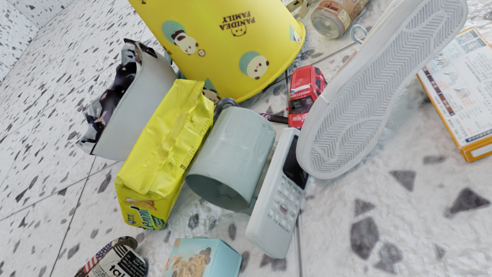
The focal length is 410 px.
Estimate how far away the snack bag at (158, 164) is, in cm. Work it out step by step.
Opposite edges: (197, 81), (128, 225)
Actual size ≈ 22.1 cm
Apparent size = sqrt((197 - 128)^2 + (225 - 81)^2) = 160 px
Depth = focal length * actual size / apparent size = 410 * 22.1 / 160 = 56.6 cm
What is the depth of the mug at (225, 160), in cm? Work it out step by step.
Opposite edges: (258, 114), (213, 204)
Actual size ≈ 12.5 cm
Apparent size = sqrt((258 - 213)^2 + (204 - 114)^2) = 101 px
Depth = focal length * actual size / apparent size = 410 * 12.5 / 101 = 50.7 cm
